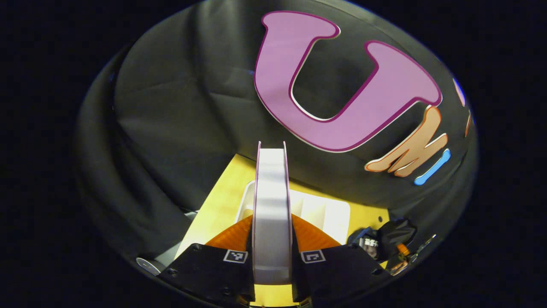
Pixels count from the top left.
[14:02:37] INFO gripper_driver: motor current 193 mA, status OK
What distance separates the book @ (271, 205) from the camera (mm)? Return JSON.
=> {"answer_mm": 113}
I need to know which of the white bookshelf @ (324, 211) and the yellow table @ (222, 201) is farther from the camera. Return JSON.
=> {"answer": "yellow table"}
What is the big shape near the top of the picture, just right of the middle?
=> It is a large letter U on the black cloth.
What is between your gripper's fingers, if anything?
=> A pale, upright, book-like object
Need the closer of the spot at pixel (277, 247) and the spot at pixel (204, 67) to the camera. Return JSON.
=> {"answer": "spot at pixel (277, 247)"}
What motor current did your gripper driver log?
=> The logged motor current was 193 mA.
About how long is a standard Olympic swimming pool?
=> A standard Olympic swimming pool is 50 metres long.
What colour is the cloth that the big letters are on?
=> Black
